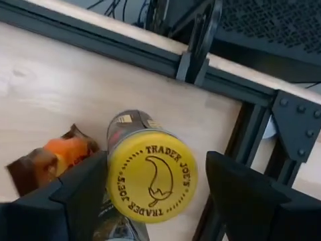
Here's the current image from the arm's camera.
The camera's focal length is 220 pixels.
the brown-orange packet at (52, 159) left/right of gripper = left
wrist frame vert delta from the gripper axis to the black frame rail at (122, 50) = 1.8 in up
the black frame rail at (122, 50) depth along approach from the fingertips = 3.9 in
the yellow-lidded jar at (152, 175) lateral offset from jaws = 0.1 in left
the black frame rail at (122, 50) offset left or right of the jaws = 0.9 in left
